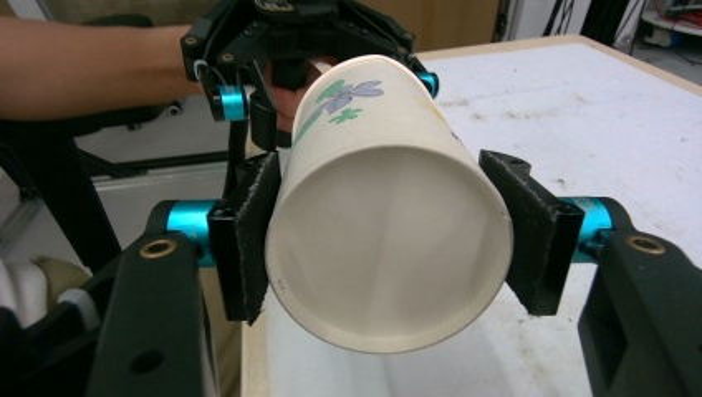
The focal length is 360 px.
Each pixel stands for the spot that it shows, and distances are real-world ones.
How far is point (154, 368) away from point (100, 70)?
336mm

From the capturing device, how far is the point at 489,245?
79 mm

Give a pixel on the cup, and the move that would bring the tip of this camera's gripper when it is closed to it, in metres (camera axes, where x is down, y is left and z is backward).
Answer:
(389, 222), offset (-0.001, 0.000, 0.036)

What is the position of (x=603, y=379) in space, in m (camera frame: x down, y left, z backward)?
(0.035, -0.049, -0.069)

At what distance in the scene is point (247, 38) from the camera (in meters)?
0.18

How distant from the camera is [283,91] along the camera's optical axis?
23.5 cm

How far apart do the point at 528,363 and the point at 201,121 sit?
1.85 m

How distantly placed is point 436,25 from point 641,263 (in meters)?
2.22

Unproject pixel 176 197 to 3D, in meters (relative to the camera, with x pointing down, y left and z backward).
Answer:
(-0.001, 0.652, -1.344)

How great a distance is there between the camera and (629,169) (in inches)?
12.67

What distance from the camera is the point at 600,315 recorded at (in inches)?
2.87

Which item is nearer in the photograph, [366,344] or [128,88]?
[366,344]

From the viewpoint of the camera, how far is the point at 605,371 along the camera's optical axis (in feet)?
0.23

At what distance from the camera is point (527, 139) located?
36.8 centimetres

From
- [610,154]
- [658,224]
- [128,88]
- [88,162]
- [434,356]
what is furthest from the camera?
[88,162]

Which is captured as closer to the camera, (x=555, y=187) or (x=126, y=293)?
(x=126, y=293)

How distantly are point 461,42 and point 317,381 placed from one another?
7.463 ft

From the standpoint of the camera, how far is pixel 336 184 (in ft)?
0.24
